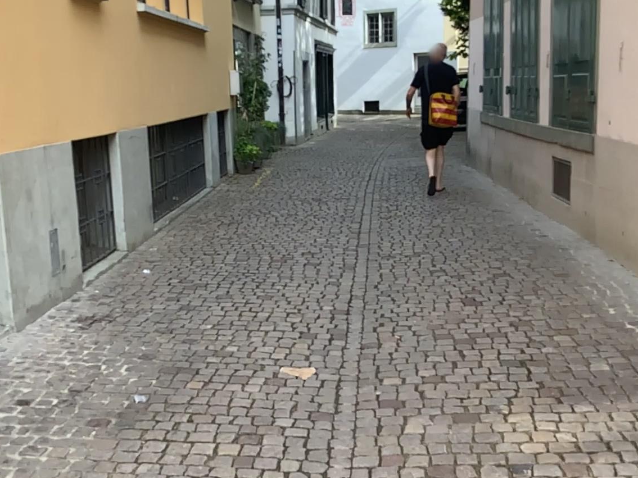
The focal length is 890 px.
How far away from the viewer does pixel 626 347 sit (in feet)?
15.2

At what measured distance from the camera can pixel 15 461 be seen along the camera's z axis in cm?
342

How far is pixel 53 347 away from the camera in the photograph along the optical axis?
4826 mm

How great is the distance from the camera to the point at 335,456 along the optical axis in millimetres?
3492

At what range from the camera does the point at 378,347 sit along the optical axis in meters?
4.85

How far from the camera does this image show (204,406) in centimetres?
402
